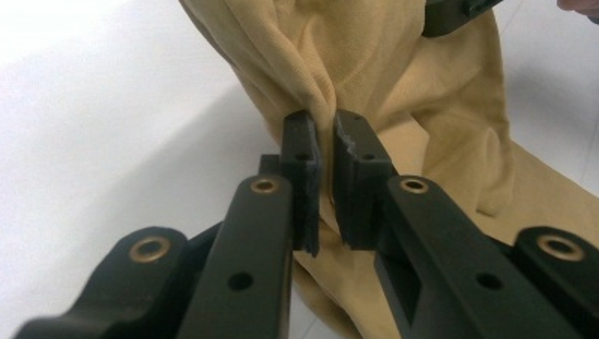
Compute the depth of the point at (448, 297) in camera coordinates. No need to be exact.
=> Roughly 5cm.
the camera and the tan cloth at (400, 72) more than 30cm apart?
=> No.
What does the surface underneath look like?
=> It is a plain, smooth white surface.
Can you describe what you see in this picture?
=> My black gripper jaws are pinching a bunched-up piece of tan fabric over a white surface, with another dark object touching the fabric near the top right.
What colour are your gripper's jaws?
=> They are black.
